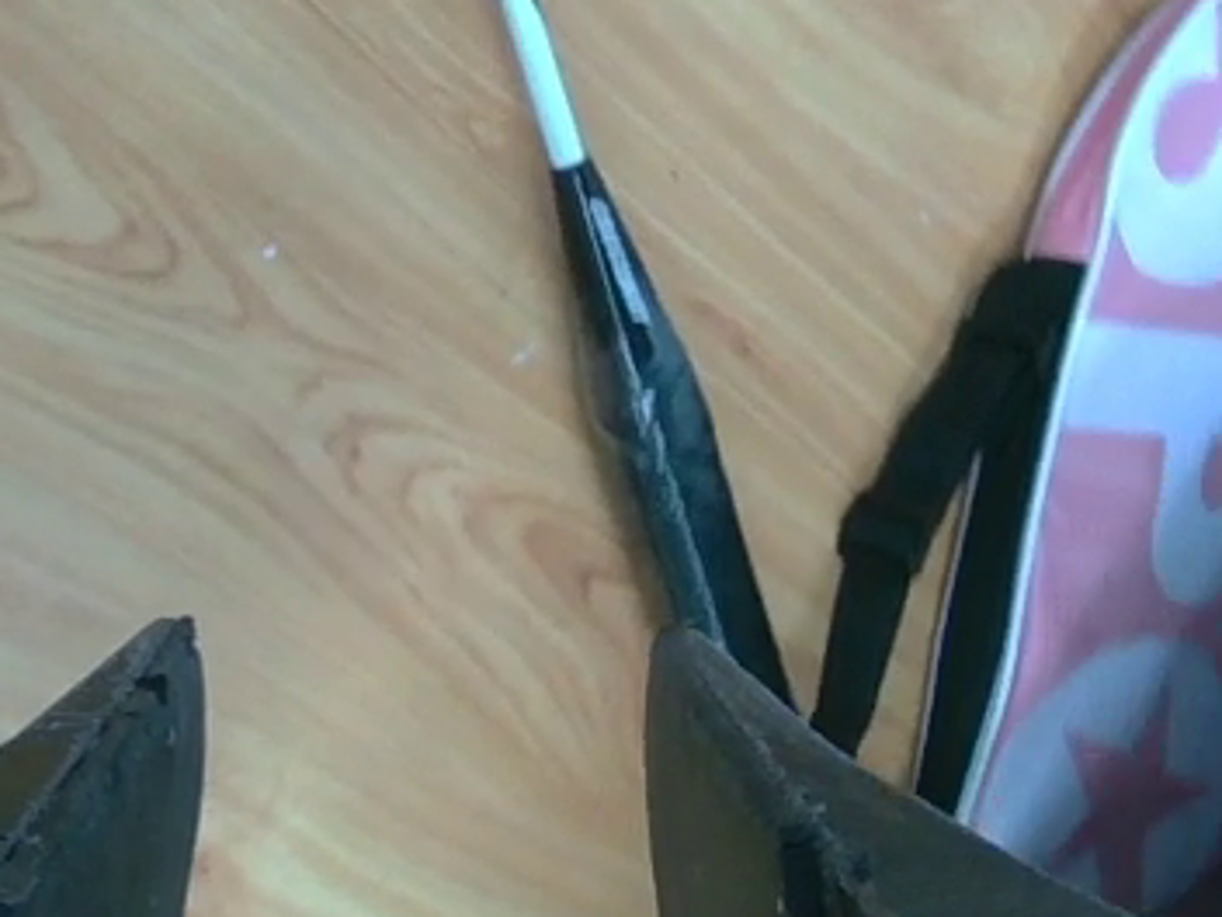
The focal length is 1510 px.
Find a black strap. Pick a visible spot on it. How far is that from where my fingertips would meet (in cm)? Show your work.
Where the fingertips would meet: pixel (422, 653), depth ≈ 14.9 cm
Black strap: pixel (977, 401), depth ≈ 38.3 cm
Forward = object depth - fingertip depth = 38.3 - 14.9 = 23.4 cm
Right of the fingertips ≈ 13.9 cm
Down from the fingertips ≈ -3.7 cm
Distance = √(forward² + right² + down²) = √(23.4² + 13.9² + (-3.7)²) = 27.5 cm
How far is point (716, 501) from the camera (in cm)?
33.7
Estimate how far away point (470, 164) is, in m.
0.32
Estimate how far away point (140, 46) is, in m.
0.28
